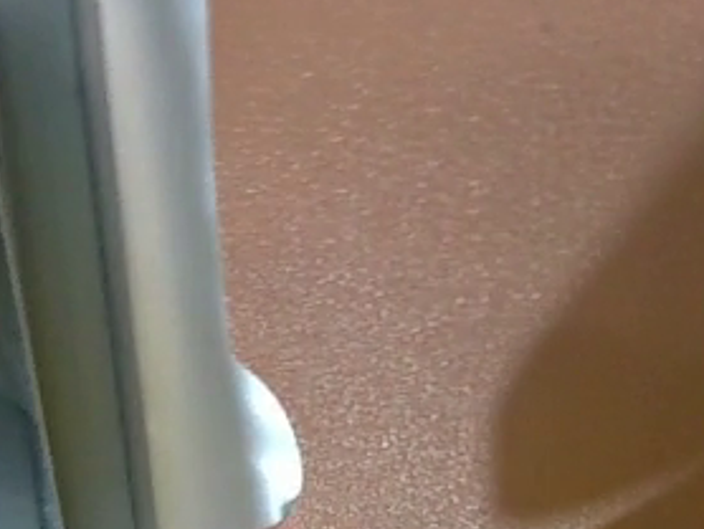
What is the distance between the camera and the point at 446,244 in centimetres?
8.1

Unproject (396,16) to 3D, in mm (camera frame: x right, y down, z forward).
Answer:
(4, -19, 79)

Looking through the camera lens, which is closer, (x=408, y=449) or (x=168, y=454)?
(x=408, y=449)

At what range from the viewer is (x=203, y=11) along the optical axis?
0.292 ft

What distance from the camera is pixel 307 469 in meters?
0.10

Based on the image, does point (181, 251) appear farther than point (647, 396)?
Yes

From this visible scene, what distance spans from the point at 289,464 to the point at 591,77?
0.164 feet

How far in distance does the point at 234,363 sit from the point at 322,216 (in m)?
0.02

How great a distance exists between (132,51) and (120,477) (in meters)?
0.05

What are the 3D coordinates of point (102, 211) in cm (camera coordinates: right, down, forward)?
(-2.5, -0.5, 10.0)

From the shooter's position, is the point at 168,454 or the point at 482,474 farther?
the point at 168,454

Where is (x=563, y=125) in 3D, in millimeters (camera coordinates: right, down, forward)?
(16, -10, 74)

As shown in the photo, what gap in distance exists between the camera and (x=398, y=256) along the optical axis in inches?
3.30

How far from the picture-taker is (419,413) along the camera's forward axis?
8.8cm

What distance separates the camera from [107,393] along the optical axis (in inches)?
4.20

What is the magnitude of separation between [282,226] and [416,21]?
0.02 metres

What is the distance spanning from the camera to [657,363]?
0.246 feet

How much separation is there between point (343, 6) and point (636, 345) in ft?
0.12

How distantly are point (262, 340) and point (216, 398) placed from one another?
1.1 centimetres

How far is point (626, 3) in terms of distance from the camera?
7.0cm

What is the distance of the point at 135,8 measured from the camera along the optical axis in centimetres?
9.3
